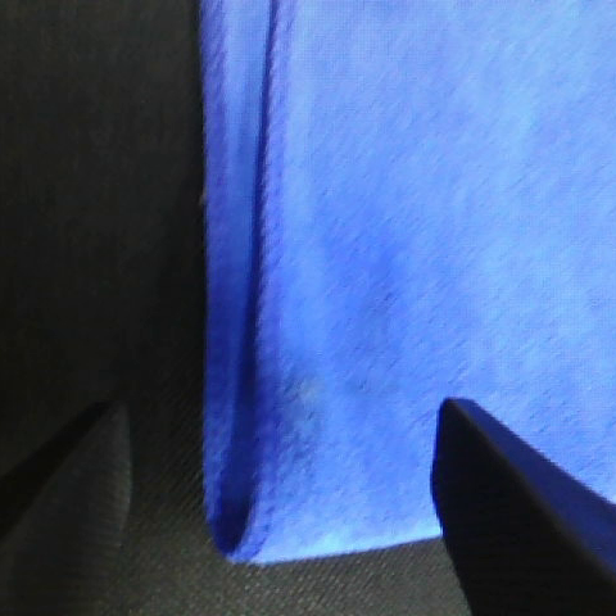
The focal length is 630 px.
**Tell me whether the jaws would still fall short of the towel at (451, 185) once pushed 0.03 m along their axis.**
Yep

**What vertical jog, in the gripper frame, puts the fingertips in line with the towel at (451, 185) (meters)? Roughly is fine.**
0.04 m up

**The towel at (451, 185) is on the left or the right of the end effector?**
Right

